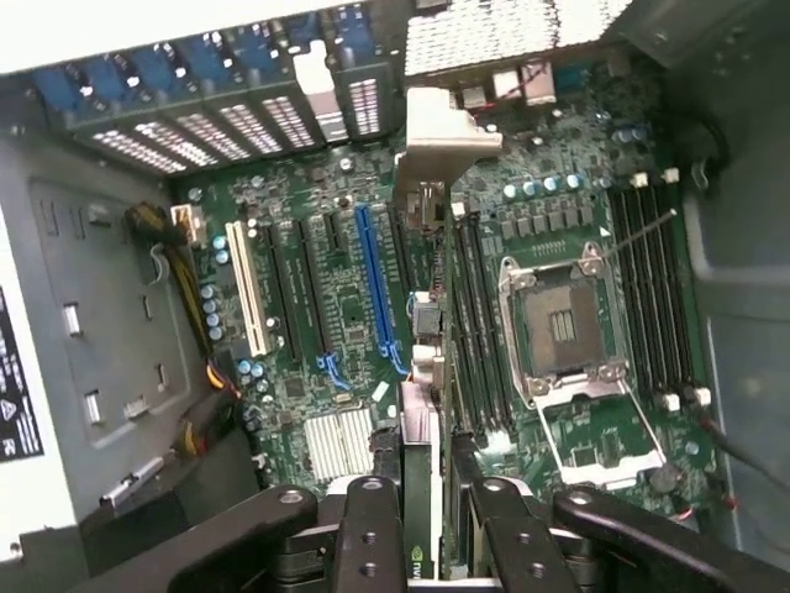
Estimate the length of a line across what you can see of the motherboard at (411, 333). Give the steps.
Real size ≈ 30.7 cm
Edge pixels: (235, 369), (691, 276)
Size in the image = √((691 − 235)² + (369 − 276)²) = 465 px
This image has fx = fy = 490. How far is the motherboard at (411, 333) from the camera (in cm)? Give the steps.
Depth = focal length × real size / size in the image = 490 × 30.7 / 465 = 32.4 cm
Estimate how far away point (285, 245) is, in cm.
31.8
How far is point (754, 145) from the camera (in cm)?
25.3
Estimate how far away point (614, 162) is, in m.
0.32
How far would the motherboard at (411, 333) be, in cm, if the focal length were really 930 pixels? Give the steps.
Depth = focal length × real size / size in the image = 930 × 30.7 / 465 = 61.4 cm
